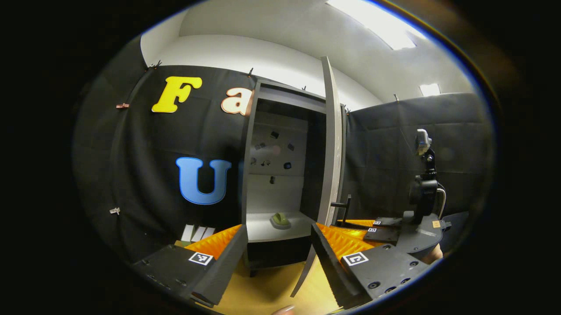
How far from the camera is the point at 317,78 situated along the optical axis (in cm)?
126.1

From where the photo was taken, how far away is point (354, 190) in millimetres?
1133

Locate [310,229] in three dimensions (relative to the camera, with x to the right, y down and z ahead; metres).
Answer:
(0.137, 0.356, 0.538)

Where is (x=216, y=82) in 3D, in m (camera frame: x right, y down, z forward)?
(-0.425, -0.594, 0.752)

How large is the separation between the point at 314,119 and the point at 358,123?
0.82 m

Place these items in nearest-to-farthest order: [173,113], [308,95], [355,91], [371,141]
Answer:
[308,95]
[173,113]
[371,141]
[355,91]

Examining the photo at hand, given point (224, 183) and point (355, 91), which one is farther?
point (355, 91)

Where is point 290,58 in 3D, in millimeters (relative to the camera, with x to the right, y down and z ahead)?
(121, -1228, 1148)

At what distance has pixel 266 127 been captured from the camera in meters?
0.74

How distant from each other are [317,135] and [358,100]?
145.9 centimetres

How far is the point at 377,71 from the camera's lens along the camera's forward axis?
1284 mm

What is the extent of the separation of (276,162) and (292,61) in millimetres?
1291

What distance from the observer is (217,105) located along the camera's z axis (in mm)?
753

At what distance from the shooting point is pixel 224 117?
30.28 inches

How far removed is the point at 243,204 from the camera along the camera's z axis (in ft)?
1.31

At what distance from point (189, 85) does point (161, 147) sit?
492mm

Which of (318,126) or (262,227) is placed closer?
(262,227)

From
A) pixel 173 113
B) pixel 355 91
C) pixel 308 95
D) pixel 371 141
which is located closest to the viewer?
pixel 308 95

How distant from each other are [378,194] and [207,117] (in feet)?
4.62

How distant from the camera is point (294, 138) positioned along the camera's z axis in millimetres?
786

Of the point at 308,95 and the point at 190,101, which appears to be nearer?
the point at 308,95

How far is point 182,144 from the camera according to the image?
662 millimetres

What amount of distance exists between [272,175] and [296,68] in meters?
1.26
